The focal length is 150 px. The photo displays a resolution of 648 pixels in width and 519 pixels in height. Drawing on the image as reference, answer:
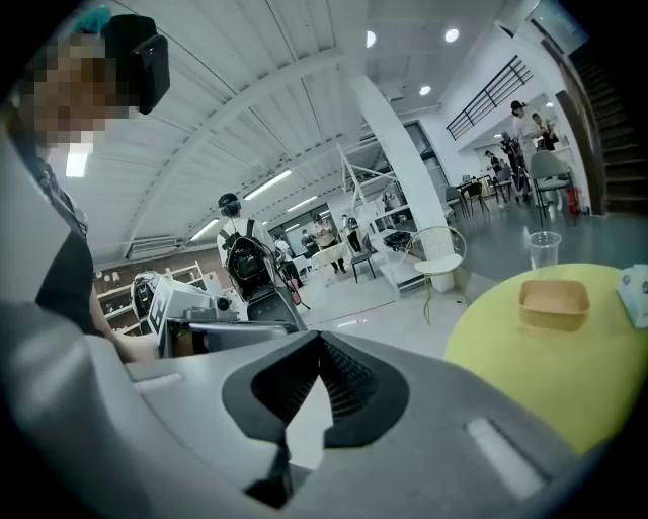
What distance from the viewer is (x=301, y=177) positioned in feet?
13.196

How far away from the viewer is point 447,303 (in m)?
1.203

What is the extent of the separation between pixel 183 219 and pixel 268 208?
8.625 feet

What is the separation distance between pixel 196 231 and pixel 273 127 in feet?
12.103

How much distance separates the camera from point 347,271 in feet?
12.740

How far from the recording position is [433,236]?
1362mm

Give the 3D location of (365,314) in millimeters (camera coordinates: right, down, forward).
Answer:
(541, 709, 1737)

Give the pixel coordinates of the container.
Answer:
(554, 302)

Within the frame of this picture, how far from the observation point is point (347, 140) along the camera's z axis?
2.696 meters

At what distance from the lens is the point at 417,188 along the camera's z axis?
1.317 m

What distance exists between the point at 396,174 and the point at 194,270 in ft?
17.971

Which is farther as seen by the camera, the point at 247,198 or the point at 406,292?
the point at 247,198

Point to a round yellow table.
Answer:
(527,385)

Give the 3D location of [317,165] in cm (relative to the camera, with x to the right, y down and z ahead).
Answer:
(-7.0, -236.9, 368.5)

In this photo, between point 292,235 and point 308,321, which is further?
point 292,235

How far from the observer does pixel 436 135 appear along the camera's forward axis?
4615 millimetres

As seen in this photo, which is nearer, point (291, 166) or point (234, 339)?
point (234, 339)

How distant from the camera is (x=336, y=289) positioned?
298.1 cm

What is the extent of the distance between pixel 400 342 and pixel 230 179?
3718 millimetres
